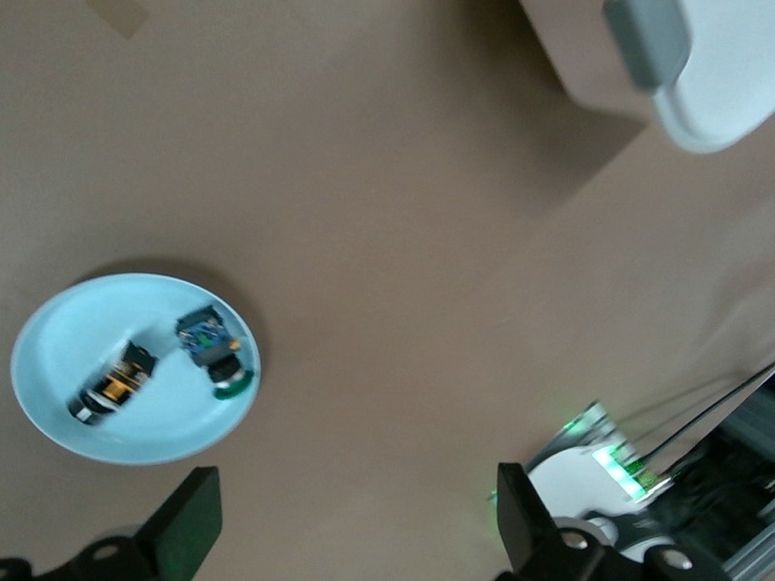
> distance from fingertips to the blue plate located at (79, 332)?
331 millimetres.
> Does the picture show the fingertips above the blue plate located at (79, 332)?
No.
